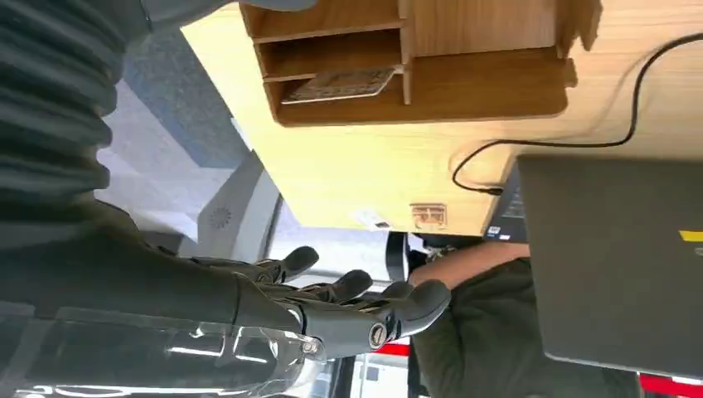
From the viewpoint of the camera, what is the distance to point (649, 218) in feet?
1.195

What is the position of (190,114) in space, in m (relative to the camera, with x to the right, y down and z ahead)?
(-0.729, -0.394, 1.609)

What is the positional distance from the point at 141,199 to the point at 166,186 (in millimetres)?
390

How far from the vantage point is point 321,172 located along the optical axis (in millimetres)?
557

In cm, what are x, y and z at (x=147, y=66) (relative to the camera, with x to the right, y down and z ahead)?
(-79.6, -52.3, 138.1)

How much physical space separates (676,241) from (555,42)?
254 mm

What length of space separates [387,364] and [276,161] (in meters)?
2.989

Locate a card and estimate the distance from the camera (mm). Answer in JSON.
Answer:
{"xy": [341, 84], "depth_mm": 205}

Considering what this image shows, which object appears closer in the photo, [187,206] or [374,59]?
[374,59]

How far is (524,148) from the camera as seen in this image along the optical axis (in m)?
0.438

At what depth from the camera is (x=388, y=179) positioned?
0.548 meters

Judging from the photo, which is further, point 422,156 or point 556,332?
point 422,156

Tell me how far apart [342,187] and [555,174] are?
0.307m

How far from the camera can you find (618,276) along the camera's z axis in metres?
0.326

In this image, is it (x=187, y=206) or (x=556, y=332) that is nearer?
(x=556, y=332)

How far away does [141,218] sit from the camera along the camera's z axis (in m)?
2.834

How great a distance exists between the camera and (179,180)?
2.187m

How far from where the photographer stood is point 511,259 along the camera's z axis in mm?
889
